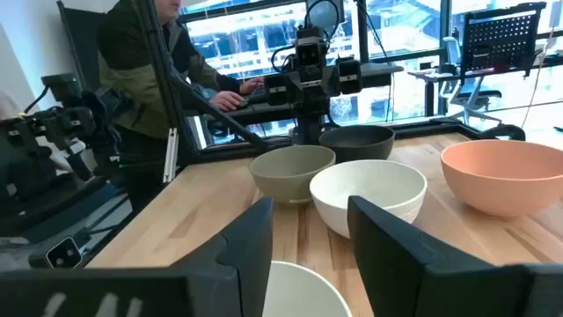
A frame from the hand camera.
What sideways direction in this view does the white bowl near 383,180 need to be moved for it to be in line with the gripper?
=> left
Is the gripper to the left or right of the peach-orange bowl near 513,192 in the image?
=> left
